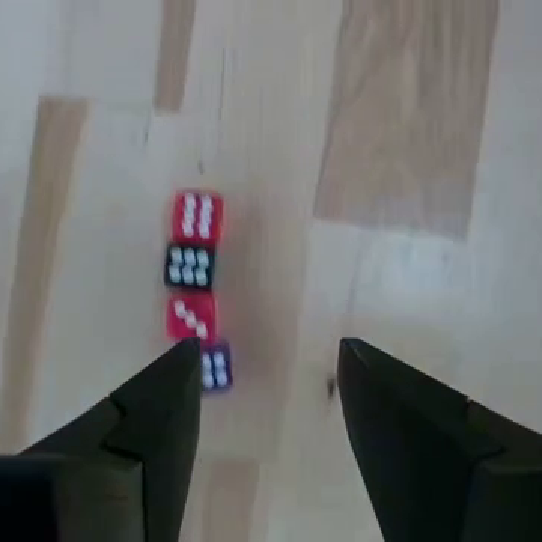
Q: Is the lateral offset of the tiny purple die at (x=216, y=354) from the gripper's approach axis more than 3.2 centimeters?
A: no
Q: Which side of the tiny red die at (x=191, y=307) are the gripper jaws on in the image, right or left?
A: right
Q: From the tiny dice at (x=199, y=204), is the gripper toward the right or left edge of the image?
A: right
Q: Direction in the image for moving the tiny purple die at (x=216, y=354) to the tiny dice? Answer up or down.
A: up
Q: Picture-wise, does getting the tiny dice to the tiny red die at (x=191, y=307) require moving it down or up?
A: down
